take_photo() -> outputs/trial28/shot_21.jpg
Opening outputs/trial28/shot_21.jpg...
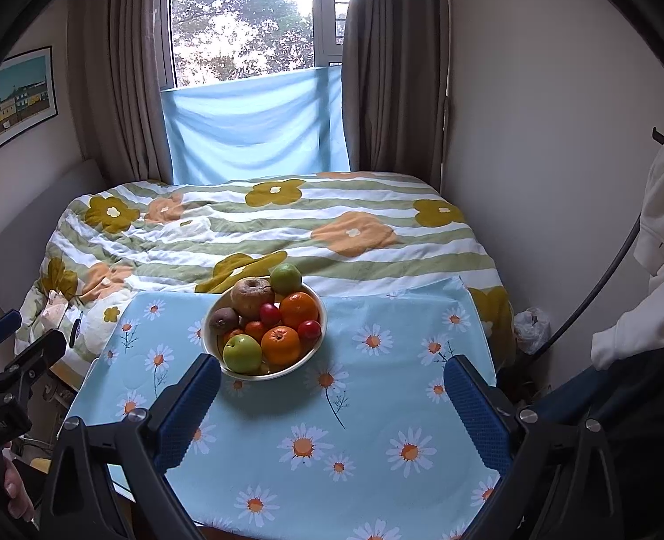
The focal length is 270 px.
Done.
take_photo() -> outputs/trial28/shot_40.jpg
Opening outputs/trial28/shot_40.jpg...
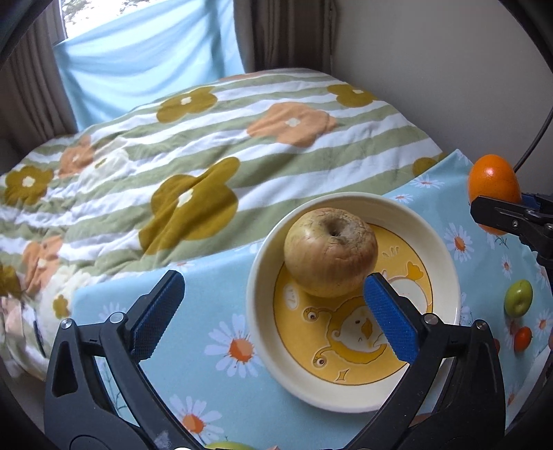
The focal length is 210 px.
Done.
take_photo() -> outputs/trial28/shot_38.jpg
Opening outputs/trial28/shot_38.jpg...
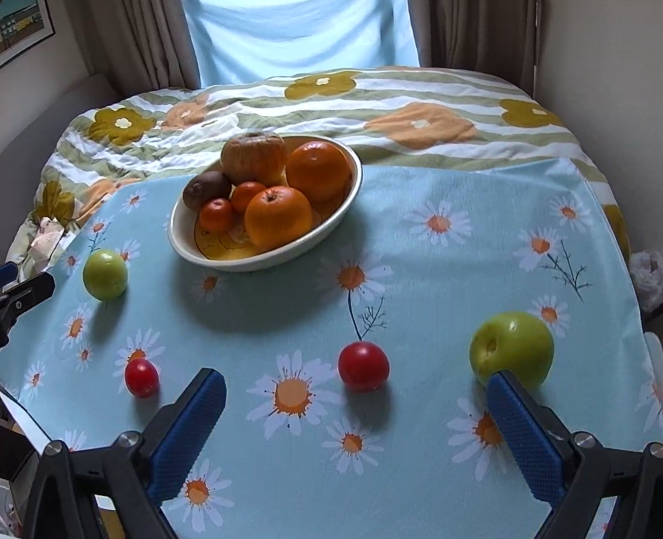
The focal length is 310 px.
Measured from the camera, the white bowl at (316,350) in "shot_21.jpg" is 36 cm away.
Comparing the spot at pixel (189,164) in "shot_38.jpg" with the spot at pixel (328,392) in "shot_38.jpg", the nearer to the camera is the spot at pixel (328,392) in "shot_38.jpg".
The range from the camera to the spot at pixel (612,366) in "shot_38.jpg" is 16 cm.
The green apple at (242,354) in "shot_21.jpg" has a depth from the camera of 33 cm.
